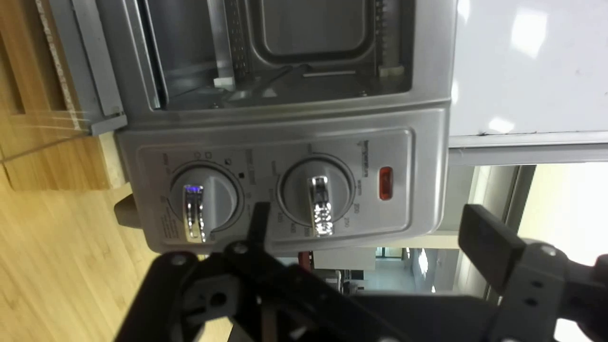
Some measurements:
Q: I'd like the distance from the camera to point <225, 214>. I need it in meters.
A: 0.187 m.
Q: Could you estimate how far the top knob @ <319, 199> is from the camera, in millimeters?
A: 167 mm.
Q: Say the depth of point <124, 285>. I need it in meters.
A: 0.296 m.
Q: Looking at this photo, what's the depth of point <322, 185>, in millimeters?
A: 167 mm.
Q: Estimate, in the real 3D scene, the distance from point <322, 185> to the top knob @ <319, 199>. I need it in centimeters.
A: 0.7 cm.
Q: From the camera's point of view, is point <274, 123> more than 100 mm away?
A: Yes.
